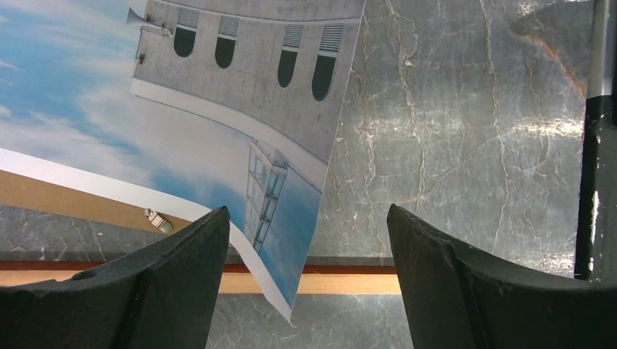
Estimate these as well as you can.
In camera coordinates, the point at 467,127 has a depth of 25 centimetres.
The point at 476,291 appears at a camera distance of 7 centimetres.
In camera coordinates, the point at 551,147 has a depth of 25 centimetres.
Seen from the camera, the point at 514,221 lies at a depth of 25 centimetres.
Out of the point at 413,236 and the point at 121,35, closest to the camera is the point at 413,236.
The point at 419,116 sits 24 centimetres from the camera.
